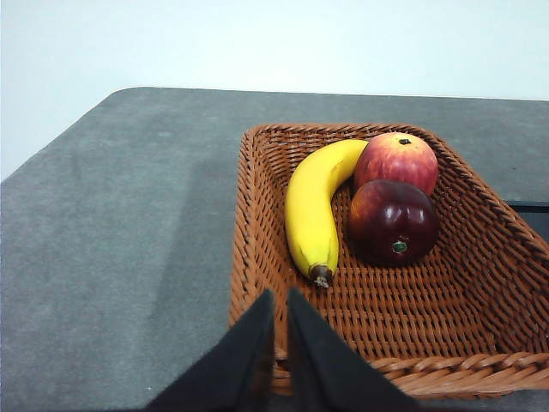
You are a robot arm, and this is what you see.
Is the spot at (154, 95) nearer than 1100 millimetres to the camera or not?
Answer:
Yes
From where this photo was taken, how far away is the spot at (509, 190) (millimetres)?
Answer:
Roughly 431 millimetres
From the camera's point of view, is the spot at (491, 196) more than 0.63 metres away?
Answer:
No
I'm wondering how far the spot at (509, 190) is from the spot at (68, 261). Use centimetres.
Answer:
Roughly 43.9 centimetres
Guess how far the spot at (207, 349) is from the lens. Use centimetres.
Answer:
Roughly 24.1 centimetres
